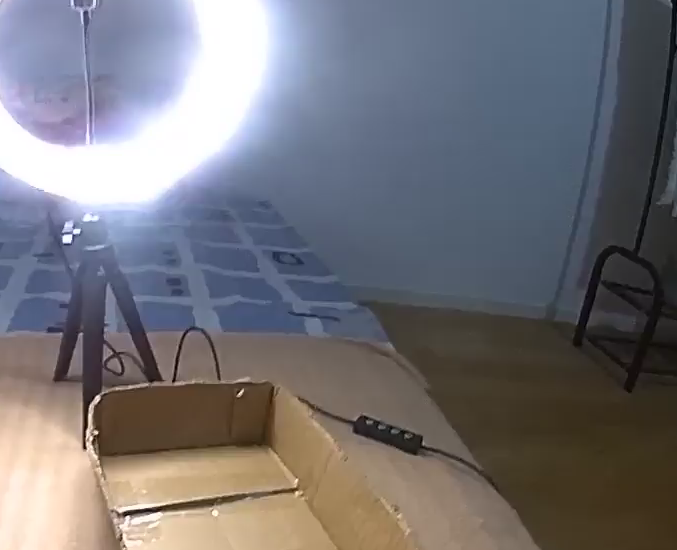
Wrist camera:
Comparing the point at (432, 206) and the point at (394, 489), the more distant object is the point at (432, 206).
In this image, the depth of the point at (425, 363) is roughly 165 cm.
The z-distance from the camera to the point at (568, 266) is 221 cm.
